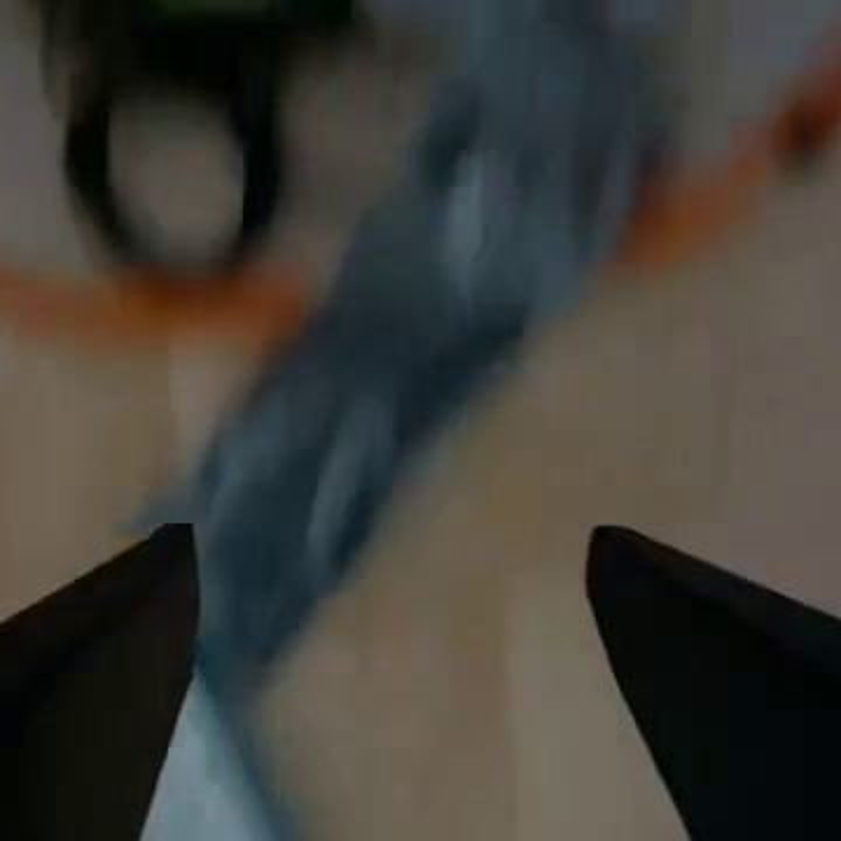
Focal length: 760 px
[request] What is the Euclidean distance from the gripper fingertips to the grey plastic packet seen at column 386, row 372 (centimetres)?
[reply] Approximately 11.3 centimetres
